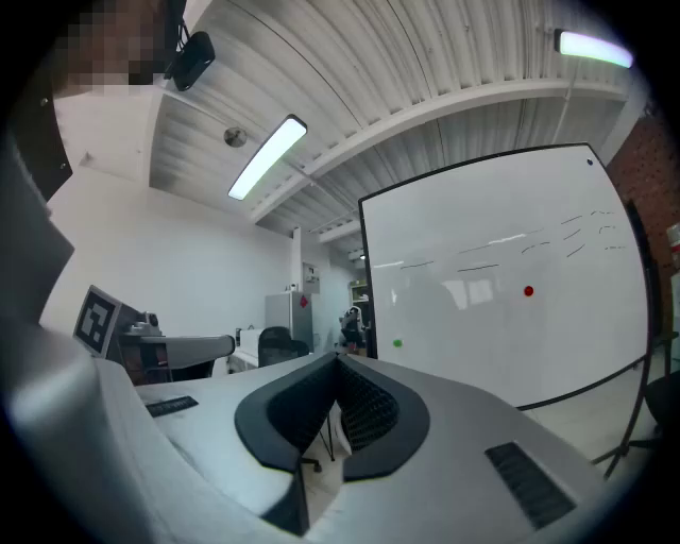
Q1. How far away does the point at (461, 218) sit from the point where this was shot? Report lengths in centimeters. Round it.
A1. Measured from the camera, the point at (461, 218) is 52 cm away.

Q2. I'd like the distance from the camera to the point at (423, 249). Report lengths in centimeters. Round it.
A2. The range from the camera to the point at (423, 249) is 59 cm.

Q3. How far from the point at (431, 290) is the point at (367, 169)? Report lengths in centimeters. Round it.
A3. The distance of the point at (367, 169) from the point at (431, 290) is about 224 cm.

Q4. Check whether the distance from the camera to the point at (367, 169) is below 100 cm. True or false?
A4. False

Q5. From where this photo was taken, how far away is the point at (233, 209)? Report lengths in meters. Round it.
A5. The z-distance from the camera to the point at (233, 209) is 2.62 m.

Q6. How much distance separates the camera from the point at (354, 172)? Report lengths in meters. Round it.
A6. The estimated depth of the point at (354, 172) from the camera is 2.19 m.

